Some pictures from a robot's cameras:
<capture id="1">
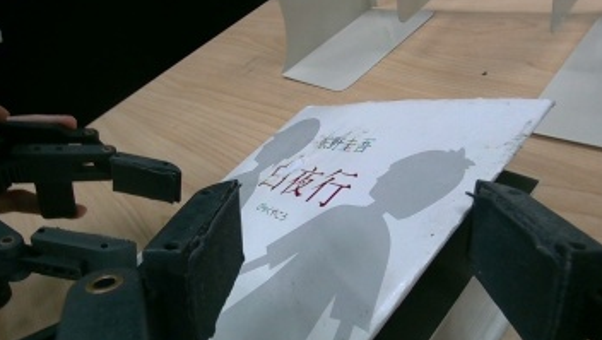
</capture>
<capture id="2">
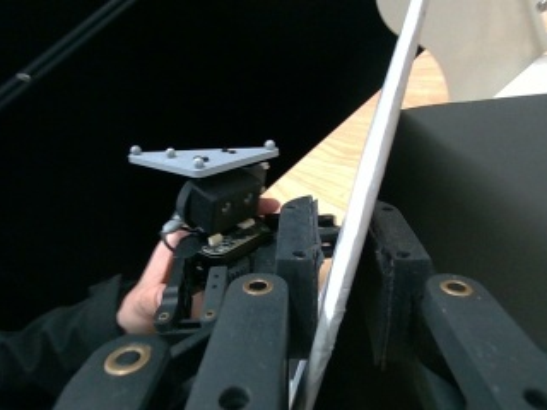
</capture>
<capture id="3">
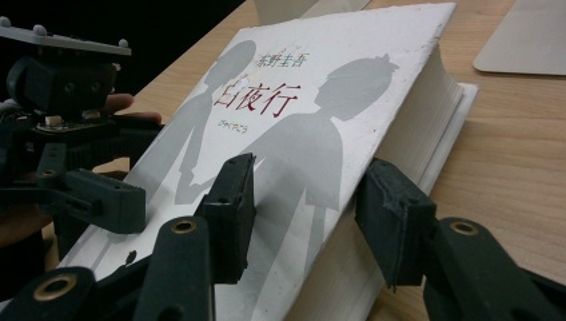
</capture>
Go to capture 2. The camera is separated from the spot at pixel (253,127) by 38.9 inches.
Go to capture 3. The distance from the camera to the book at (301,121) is 4.4 inches.
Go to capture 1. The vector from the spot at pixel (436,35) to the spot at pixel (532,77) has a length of 4.2 inches.
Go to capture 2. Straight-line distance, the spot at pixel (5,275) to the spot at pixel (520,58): 43.2 inches.
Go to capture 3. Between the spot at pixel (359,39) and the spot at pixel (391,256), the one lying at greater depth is the spot at pixel (359,39).
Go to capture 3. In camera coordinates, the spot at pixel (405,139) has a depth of 3.9 inches.
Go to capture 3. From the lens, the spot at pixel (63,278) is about 2.0 inches away.
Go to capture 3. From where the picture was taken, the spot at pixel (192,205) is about 4.9 inches away.
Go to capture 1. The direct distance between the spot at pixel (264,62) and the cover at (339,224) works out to 13.3 inches.
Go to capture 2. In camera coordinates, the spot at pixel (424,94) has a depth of 17.7 inches.
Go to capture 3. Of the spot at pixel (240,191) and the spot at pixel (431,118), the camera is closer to the spot at pixel (240,191).
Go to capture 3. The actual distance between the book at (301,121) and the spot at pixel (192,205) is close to 2.3 inches.
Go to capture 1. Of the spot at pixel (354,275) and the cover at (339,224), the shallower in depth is the spot at pixel (354,275).
